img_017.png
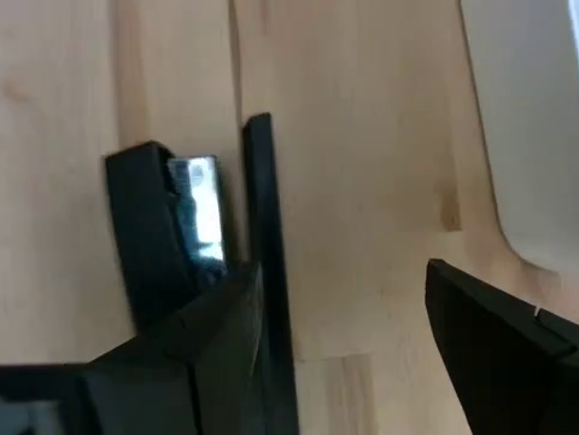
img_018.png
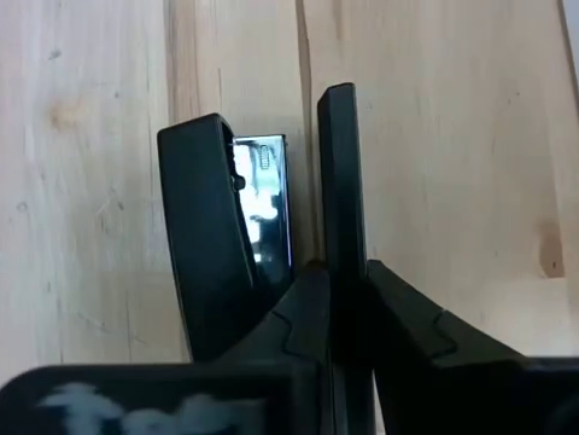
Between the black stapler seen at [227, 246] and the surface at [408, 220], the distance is 0.063 m.
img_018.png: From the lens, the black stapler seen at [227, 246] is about 0.099 m away.
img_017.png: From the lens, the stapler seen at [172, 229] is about 0.123 m away.
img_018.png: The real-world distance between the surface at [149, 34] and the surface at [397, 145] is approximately 0.088 m.
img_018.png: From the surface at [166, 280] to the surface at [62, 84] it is 0.069 m.
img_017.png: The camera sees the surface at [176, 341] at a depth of 0.065 m.
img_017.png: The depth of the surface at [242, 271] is 0.098 m.
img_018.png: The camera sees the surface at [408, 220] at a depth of 0.129 m.
